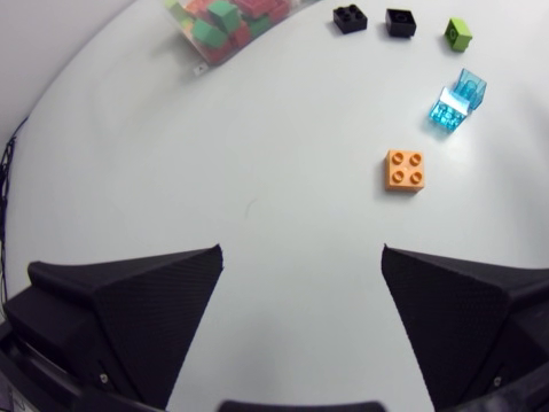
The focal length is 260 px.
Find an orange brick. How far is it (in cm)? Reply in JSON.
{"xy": [406, 171], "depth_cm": 20.8}
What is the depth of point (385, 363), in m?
0.183
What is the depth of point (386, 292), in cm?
20.1
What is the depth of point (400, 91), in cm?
24.3
